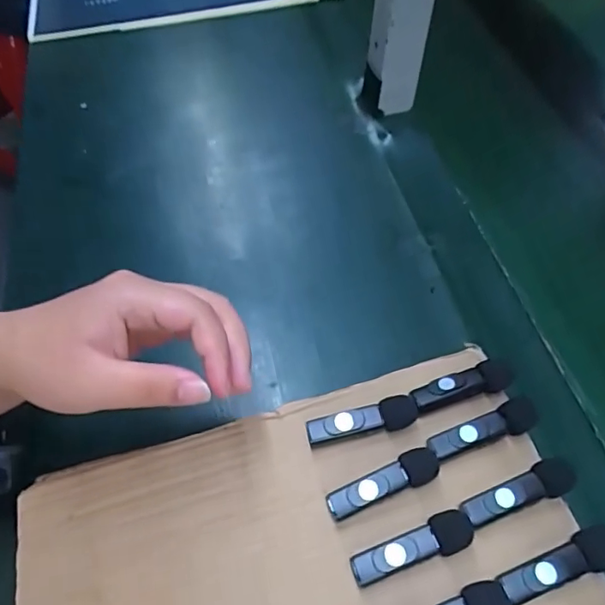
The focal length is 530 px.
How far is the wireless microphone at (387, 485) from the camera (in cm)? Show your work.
Opposite edges: (327, 507), (438, 459)
True size across the line of sight ≈ 6.8 cm
Size in pixels = √((438 - 327)² + (507 - 459)²) = 121 px
Distance from the camera = focal length · true size / size in pixels = 530 · 6.8 / 121 = 29.8 cm
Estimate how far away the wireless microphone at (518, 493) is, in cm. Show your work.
Opposite edges: (471, 522), (571, 467)
True size across the line of sight ≈ 6.2 cm
Size in pixels = √((571 - 471)² + (522 - 467)²) = 114 px
Distance from the camera = focal length · true size / size in pixels = 530 · 6.2 / 114 = 28.8 cm
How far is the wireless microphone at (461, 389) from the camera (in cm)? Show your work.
Opposite edges: (415, 405), (510, 369)
True size across the line of sight ≈ 6.2 cm
Size in pixels = √((510 - 415)² + (405 - 369)²) = 102 px
Distance from the camera = focal length · true size / size in pixels = 530 · 6.2 / 102 = 32.2 cm
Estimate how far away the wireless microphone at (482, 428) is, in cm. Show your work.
Opposite edges: (435, 455), (534, 407)
True size across the line of sight ≈ 6.4 cm
Size in pixels = √((534 - 435)² + (455 - 407)²) = 110 px
Distance from the camera = focal length · true size / size in pixels = 530 · 6.4 / 110 = 30.8 cm
